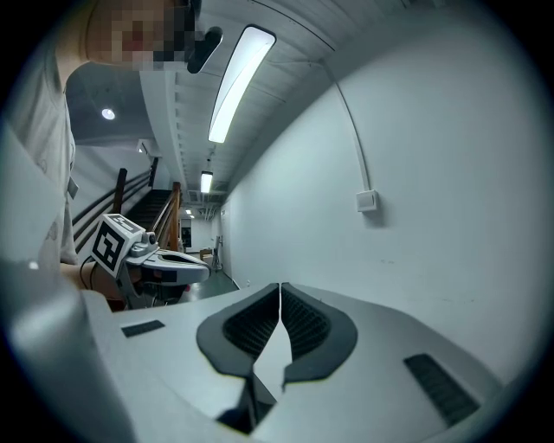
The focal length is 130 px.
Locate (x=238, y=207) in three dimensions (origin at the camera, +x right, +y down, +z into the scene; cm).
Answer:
(-73.3, -23.9, 235.3)

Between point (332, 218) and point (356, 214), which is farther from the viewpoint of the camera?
point (332, 218)

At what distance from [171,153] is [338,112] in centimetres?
214.1

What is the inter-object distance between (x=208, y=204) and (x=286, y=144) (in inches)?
146.64

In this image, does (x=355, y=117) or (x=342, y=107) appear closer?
(x=355, y=117)

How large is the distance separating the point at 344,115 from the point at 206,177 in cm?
235.5

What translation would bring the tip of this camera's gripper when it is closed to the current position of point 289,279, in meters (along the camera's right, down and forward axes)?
(0.100, 0.431, 0.912)

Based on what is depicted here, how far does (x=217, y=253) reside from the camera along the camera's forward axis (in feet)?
12.78

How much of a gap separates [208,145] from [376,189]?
89.64 inches

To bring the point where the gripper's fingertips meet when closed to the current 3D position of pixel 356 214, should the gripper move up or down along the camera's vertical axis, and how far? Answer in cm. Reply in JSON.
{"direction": "up", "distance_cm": 8.2}

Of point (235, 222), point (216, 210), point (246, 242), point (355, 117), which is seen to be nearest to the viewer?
point (355, 117)

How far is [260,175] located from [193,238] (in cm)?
430.3

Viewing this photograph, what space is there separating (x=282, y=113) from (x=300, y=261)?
4.694 feet

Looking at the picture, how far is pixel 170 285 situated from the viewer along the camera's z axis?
0.505 feet

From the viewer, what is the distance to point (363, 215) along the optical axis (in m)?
0.54

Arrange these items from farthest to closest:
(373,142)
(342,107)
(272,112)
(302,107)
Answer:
(272,112) → (302,107) → (342,107) → (373,142)

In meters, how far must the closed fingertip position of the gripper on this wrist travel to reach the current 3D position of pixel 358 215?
0.60

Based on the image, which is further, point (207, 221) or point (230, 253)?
point (207, 221)

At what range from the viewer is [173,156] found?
1.56m

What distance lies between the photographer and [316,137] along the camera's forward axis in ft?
2.56

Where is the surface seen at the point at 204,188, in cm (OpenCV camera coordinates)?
(-166.5, -72.6, 269.9)

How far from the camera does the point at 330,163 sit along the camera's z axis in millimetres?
701

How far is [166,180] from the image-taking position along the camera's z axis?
3.93 meters

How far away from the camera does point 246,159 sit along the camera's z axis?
6.859 feet

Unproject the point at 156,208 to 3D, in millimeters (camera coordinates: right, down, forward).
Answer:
(-3629, -334, 3059)

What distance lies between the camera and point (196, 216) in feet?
14.39

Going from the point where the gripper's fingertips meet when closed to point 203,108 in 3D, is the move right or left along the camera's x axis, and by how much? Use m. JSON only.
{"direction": "left", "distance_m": 0.833}
